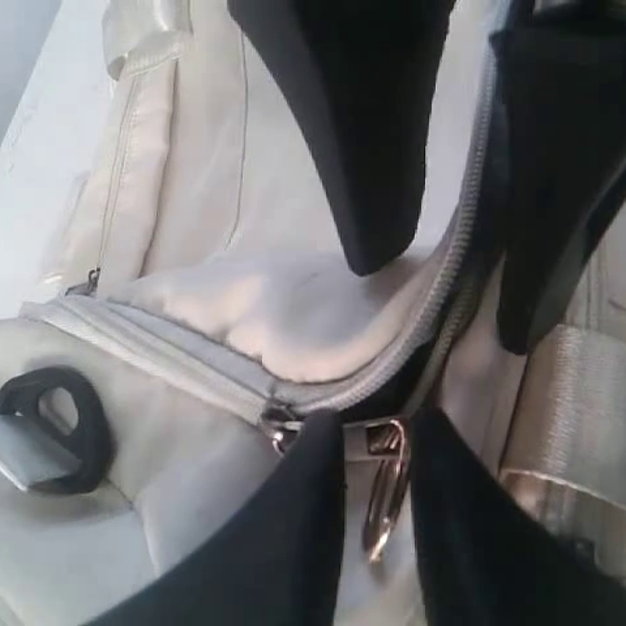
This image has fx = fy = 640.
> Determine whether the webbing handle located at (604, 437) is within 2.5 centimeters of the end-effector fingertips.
no
